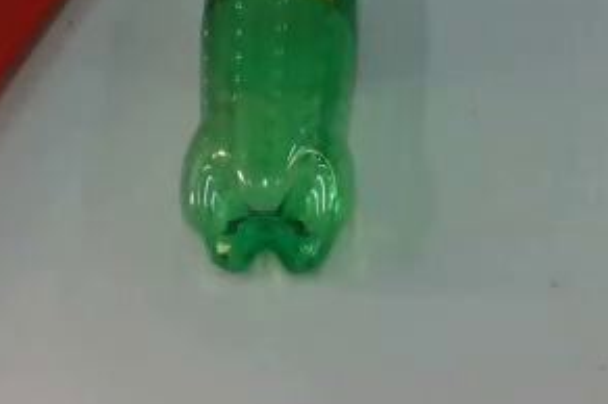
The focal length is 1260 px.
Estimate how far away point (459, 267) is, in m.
0.468
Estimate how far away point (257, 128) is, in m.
0.451
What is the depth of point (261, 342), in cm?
45.1
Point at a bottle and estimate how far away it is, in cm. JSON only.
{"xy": [267, 173], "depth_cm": 44.1}
